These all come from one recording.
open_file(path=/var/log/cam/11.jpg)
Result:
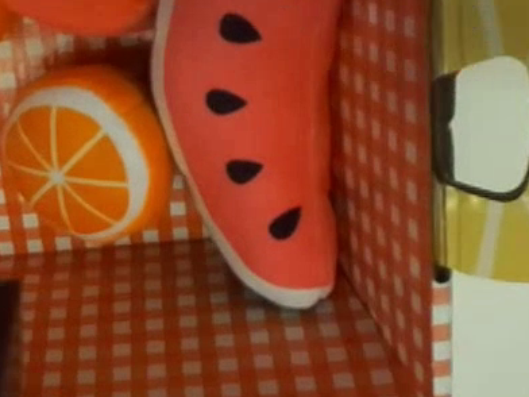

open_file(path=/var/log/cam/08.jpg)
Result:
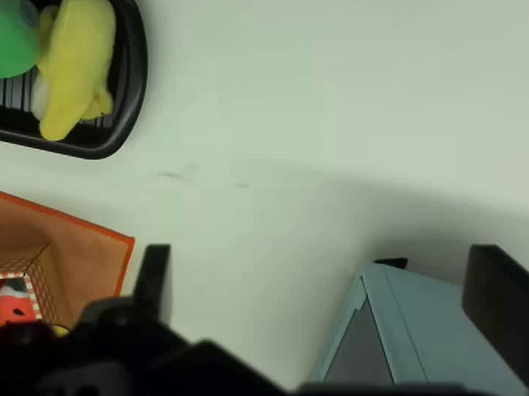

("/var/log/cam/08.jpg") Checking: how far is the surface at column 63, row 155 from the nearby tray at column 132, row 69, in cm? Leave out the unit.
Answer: 10.6
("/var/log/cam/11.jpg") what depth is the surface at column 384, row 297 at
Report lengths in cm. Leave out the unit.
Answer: 28.9
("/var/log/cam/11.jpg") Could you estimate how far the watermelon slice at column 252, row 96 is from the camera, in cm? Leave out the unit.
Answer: 26.4
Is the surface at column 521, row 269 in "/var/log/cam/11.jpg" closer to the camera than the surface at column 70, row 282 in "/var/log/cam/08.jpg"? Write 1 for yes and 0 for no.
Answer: 1
